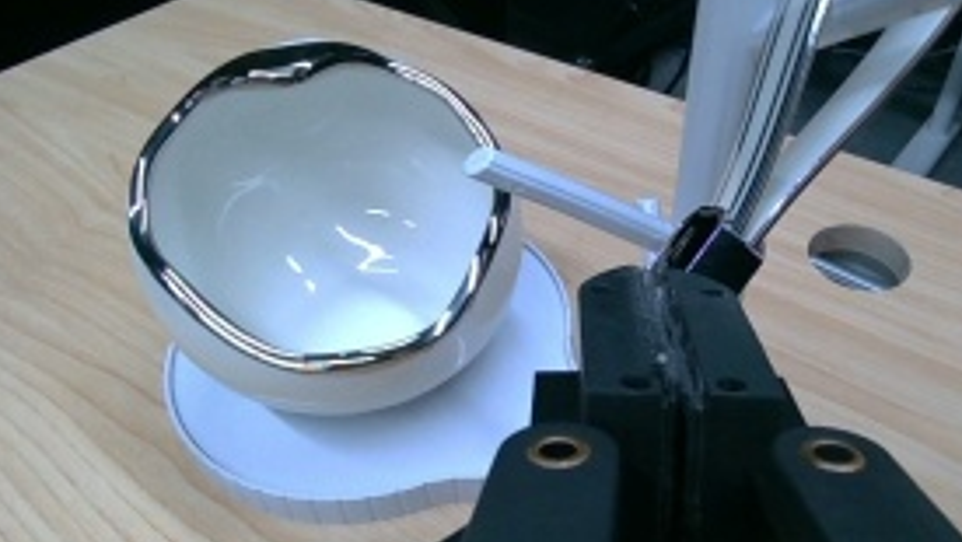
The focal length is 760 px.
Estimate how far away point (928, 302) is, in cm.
35.3
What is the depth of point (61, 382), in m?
0.320
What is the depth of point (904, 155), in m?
1.481
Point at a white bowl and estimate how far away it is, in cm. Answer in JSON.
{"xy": [327, 250], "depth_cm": 31.5}
